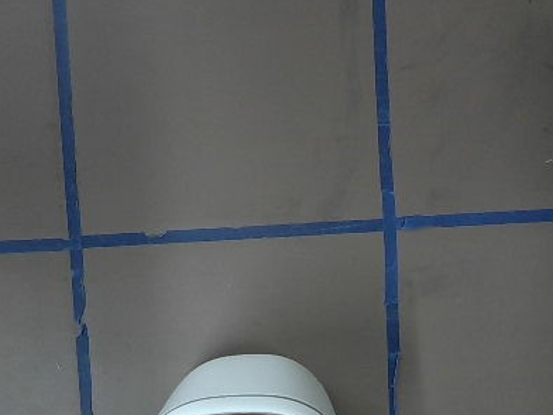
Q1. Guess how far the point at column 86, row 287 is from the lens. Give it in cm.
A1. 50.8 cm

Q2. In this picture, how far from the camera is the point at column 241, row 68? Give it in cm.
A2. 49.7 cm

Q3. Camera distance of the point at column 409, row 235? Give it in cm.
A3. 50.5 cm

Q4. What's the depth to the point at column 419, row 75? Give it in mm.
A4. 497 mm

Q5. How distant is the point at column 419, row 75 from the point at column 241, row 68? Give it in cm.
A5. 13.5 cm

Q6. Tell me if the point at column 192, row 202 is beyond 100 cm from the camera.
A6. No

